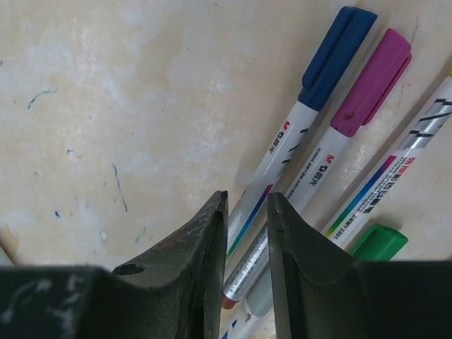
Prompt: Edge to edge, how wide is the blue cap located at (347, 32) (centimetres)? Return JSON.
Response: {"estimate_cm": 1.3}

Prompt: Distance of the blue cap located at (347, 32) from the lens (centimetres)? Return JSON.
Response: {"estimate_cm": 13.3}

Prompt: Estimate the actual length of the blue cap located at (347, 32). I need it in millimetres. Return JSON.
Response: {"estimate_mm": 39}

